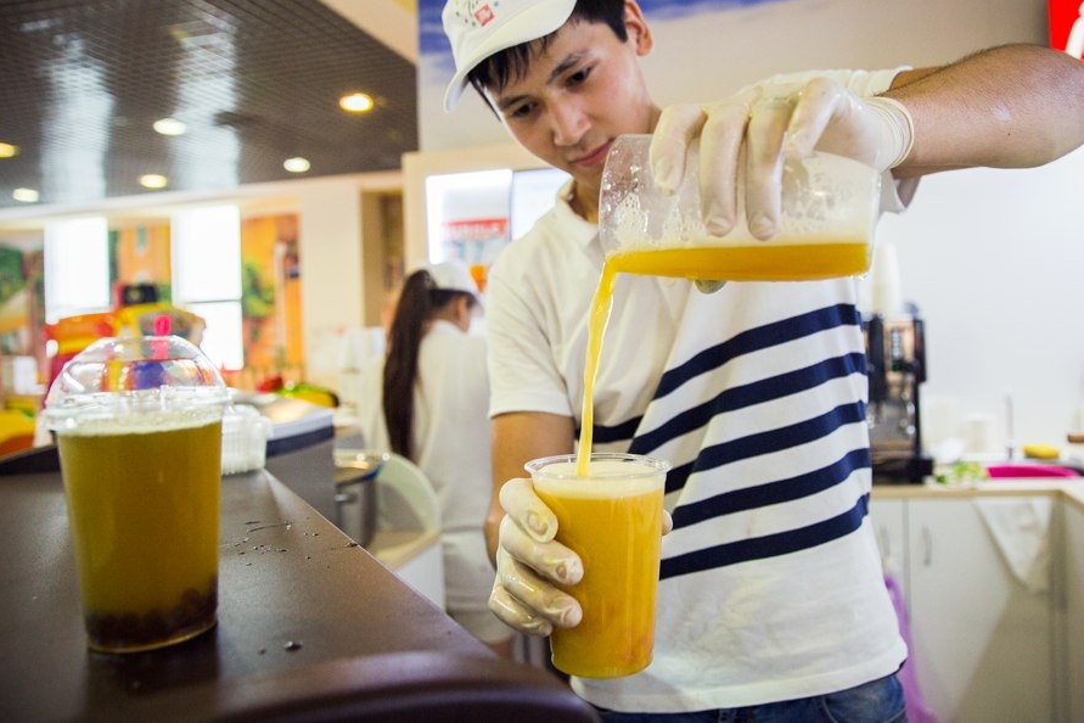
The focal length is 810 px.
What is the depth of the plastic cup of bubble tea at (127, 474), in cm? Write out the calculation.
Edge pixels: (121, 337), (178, 644)
Physical size ~ 23.4 cm
Apparent size = sqrt((178 - 121)**2 + (644 - 337)**2) = 312 px
Depth = focal length * physical size / apparent size = 810 * 23.4 / 312 = 60.8 cm
